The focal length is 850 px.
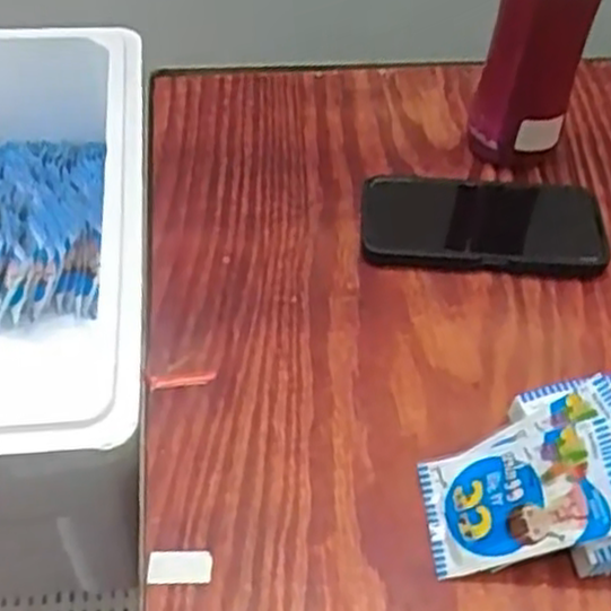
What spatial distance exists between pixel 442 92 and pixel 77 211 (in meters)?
0.333

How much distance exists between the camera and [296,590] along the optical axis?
1.435 ft

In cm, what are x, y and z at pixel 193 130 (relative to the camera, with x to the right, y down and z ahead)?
(-9.0, -14.1, 68.8)

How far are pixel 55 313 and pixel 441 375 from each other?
1.391 ft

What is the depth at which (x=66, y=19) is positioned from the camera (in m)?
0.726

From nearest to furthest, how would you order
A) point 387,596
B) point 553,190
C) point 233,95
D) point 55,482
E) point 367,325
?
point 387,596 < point 55,482 < point 367,325 < point 553,190 < point 233,95

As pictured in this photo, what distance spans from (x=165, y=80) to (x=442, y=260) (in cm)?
29.5

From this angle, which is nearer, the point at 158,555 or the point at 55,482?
the point at 158,555

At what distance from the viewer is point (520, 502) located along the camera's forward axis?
1.445 feet

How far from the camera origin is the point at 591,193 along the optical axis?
24.53 inches

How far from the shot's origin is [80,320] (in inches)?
31.16

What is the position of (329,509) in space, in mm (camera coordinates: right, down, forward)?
(13, 112, 465)

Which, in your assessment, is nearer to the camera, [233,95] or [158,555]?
[158,555]

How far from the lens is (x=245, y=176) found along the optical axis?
2.141 ft

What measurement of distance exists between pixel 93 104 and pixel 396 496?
1.555 ft

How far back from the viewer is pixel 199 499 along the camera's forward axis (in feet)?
1.525

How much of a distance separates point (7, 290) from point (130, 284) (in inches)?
4.25

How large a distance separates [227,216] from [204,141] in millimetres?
87

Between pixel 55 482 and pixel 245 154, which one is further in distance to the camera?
pixel 245 154

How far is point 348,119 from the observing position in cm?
68.5

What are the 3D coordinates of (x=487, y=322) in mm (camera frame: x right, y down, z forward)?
(118, 11, 553)

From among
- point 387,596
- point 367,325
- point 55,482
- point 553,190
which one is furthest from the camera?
point 553,190

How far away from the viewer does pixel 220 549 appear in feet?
1.471
